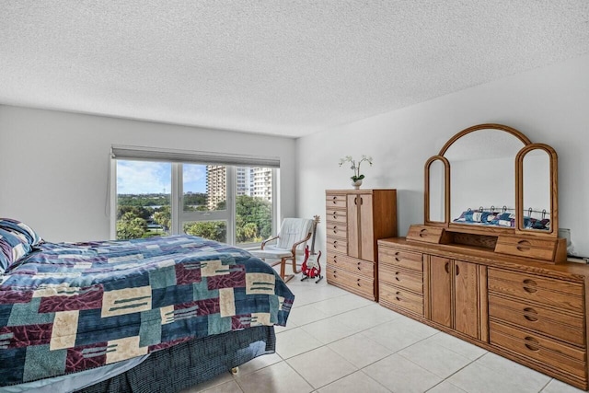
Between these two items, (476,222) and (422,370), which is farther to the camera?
(476,222)

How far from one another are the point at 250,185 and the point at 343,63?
3.23 meters

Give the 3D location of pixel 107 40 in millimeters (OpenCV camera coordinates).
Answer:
(-1281, -1070, 2023)

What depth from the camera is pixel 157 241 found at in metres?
3.03

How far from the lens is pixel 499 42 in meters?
2.08

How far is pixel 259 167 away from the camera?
5176 millimetres

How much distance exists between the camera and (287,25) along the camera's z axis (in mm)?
1871

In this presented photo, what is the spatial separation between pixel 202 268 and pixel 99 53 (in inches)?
70.1

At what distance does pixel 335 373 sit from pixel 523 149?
2.39m

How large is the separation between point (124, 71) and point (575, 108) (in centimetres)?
367

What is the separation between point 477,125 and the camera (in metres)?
2.89

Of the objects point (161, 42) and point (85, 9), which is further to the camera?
point (161, 42)

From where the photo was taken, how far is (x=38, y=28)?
73.9 inches

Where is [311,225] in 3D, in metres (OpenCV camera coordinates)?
(0.27, 0.46, 4.64)

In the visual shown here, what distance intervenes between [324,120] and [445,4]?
262cm

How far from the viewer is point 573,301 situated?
1.94m

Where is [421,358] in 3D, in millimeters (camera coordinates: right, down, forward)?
(977, 1250, 2283)

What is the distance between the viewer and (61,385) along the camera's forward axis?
150 centimetres

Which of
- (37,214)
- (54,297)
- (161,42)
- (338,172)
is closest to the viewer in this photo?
(54,297)

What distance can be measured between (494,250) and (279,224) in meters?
3.49

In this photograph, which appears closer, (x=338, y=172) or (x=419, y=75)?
(x=419, y=75)

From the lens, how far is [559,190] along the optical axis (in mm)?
2373

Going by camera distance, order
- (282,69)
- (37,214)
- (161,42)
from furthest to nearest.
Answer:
(37,214) → (282,69) → (161,42)
